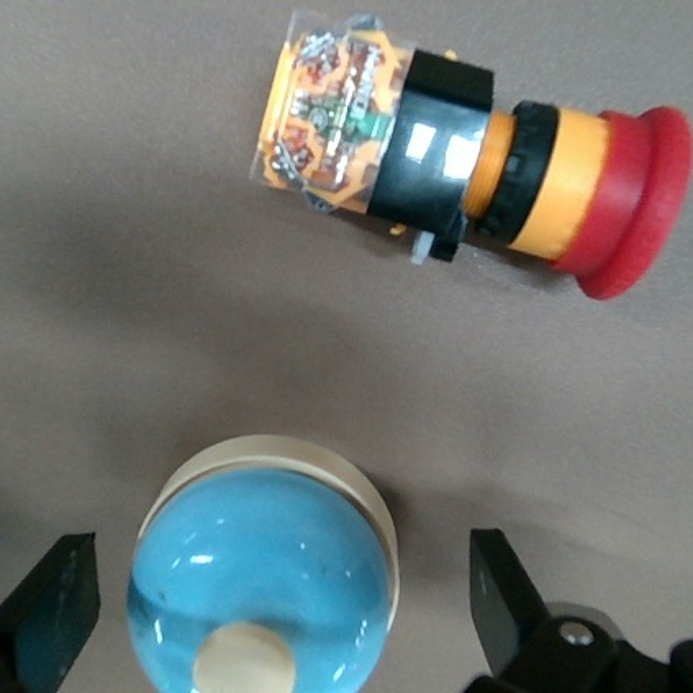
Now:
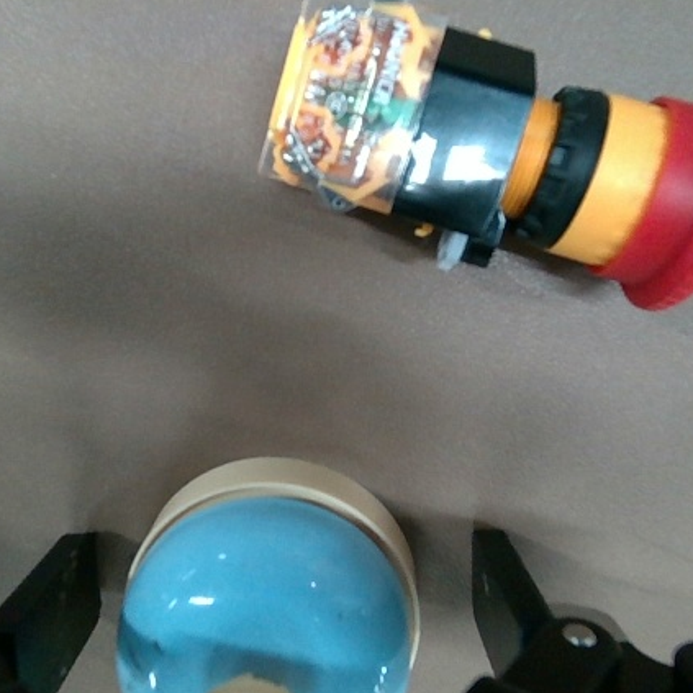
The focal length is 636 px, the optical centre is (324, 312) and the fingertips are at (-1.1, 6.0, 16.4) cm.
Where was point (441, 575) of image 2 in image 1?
[420, 542]
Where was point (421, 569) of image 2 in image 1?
[402, 536]
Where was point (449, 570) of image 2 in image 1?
[427, 538]
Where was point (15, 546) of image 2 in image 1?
[34, 517]
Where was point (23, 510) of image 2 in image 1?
[42, 484]
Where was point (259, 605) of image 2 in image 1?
[253, 564]
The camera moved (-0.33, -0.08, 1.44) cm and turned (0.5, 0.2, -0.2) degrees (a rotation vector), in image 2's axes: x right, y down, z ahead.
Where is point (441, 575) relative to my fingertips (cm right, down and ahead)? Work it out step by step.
Match in image 1: (420, 542)
Lens distortion: small
With the camera's turn undone = (420, 542) rotated by (-0.5, -0.2, 0.2) degrees = (417, 549)
Parallax in y = 549 - 575 = -26 px
Pixels from centre = 549 - 312 = 237 px
Depth = (focal length · move down - pixels from centre · move ahead) / parallax = (636 · (-0.08) - 237 · 1.44) / (-26) = (-50.88 - 341.28) / (-26) = -392.16 / (-26) = 15.1 cm
Right of the camera = (x - centre x) · depth / focal length = (441 - 324) · 15.1 / 636 = 2.8 cm
Down from the camera = (y - centre y) · depth / focal length = (575 - 312) · 15.1 / 636 = 6.2 cm
From the fingertips = (right, down, depth) - fingertips = (2.8, 6.2, 15.1) - (-1.1, 6.0, 16.4) = (3.9, 0.2, -1.3) cm
Between the fingers? maybe
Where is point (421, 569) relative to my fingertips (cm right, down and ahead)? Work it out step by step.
Match in image 1: (402, 536)
Lens distortion: small
With the camera's turn undone = (402, 536) rotated by (-0.5, -0.2, 0.2) degrees = (399, 542)
Parallax in y = 542 - 569 = -27 px
Pixels from centre = 542 - 312 = 230 px
Depth = (focal length · move down - pixels from centre · move ahead) / parallax = (636 · (-0.08) - 230 · 1.44) / (-27) = (-50.88 - 331.2) / (-27) = -382.08 / (-27) = 14.2 cm
Right of the camera = (x - centre x) · depth / focal length = (421 - 324) · 14.2 / 636 = 2.2 cm
Down from the camera = (y - centre y) · depth / focal length = (569 - 312) · 14.2 / 636 = 5.7 cm
From the fingertips = (right, down, depth) - fingertips = (2.2, 5.7, 14.2) - (-1.1, 6.0, 16.4) = (3.3, -0.3, -2.2) cm
Between the fingers? maybe
